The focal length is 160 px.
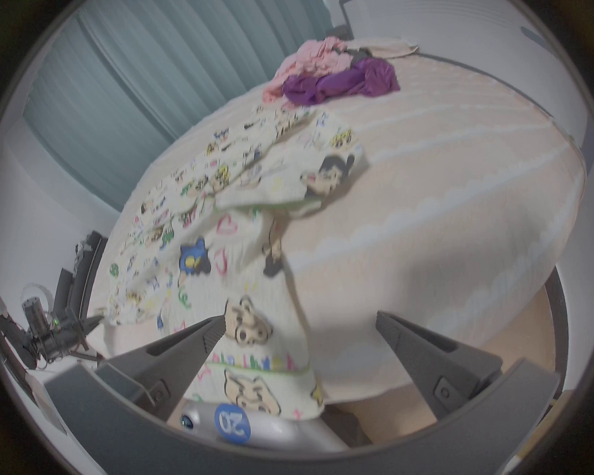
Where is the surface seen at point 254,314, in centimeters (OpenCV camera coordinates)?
(-3.2, 5.8, 11.2)

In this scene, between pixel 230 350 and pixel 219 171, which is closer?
pixel 230 350

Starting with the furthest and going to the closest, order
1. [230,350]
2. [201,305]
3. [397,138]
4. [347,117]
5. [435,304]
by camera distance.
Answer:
1. [347,117]
2. [397,138]
3. [201,305]
4. [230,350]
5. [435,304]

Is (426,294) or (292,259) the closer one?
(426,294)

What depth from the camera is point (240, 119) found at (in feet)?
1.355

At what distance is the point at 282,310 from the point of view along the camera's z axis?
0.352 feet

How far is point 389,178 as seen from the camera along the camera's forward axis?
0.421 ft

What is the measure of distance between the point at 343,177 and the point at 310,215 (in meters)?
0.043

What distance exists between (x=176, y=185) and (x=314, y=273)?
1.280ft

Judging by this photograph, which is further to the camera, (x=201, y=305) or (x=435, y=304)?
(x=201, y=305)

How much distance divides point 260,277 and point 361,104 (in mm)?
314

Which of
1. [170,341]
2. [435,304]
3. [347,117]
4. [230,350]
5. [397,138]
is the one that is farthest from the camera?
[347,117]

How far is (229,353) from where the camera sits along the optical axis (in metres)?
0.104

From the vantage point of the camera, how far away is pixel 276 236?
0.445ft

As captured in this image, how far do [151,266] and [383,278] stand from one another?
11.78 inches

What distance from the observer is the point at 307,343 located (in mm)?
93

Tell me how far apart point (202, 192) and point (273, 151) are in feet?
0.427

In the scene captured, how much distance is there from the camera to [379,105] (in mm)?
201

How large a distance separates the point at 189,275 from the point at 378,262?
0.177 meters

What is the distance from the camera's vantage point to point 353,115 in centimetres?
20.6

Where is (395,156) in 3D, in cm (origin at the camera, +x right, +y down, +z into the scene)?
(10.1, -8.3, 13.8)

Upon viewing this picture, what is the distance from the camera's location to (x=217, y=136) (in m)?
0.316

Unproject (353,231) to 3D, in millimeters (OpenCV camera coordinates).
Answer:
(43, -4, 118)
